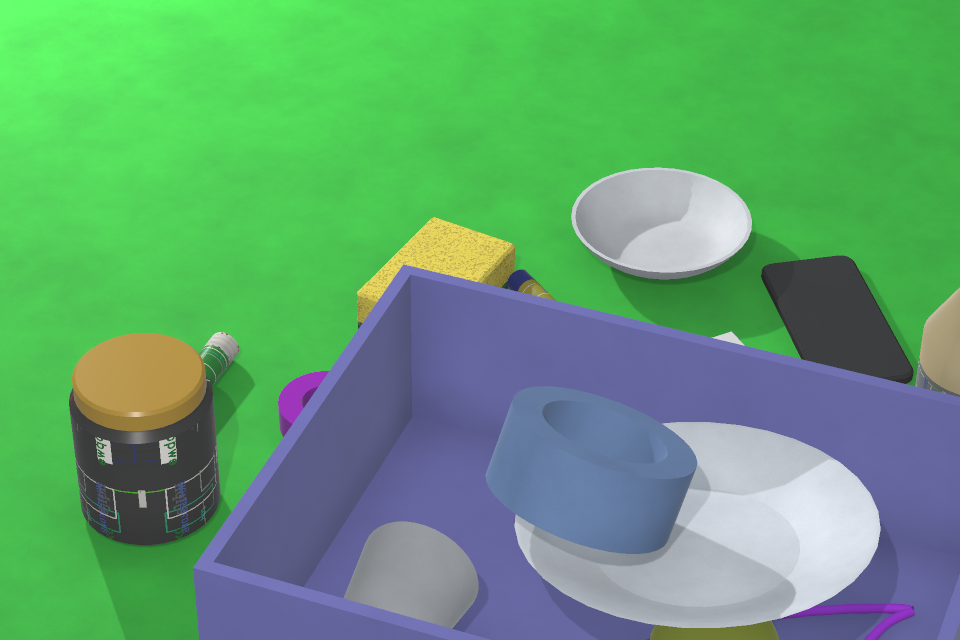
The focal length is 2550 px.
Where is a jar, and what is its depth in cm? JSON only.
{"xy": [144, 439], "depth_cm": 152.4}
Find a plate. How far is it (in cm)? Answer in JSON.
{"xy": [729, 538], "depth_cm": 147.6}
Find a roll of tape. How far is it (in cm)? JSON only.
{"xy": [588, 480], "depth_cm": 140.3}
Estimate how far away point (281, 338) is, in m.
1.747
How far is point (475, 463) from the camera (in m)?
1.641
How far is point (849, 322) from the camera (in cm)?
175.2
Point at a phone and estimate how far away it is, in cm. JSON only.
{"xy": [835, 317], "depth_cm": 175.6}
